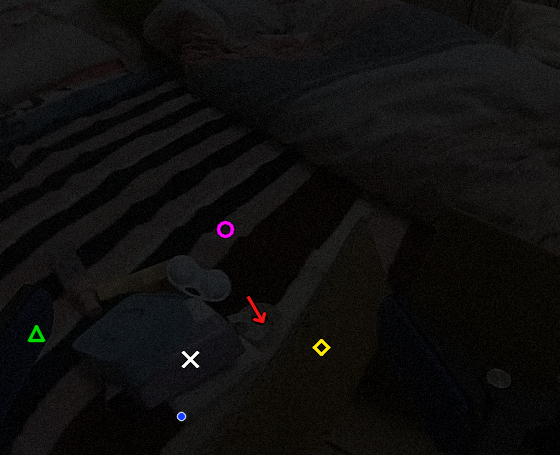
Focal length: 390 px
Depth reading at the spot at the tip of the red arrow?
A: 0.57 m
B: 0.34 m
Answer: B
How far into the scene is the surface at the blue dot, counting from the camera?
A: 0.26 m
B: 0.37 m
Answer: A
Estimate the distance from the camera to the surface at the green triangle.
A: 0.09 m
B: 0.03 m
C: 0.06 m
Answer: A
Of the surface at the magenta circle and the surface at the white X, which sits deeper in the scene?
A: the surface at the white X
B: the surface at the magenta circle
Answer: B
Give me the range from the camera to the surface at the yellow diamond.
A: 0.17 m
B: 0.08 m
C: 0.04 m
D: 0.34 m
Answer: A
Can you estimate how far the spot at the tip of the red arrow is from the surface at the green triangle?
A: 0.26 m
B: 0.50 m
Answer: A
